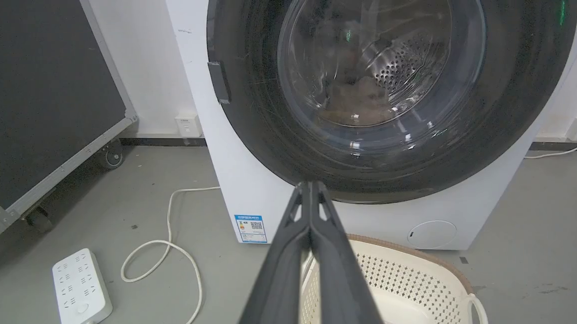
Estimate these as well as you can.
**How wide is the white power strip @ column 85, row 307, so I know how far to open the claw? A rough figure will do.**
about 114 mm

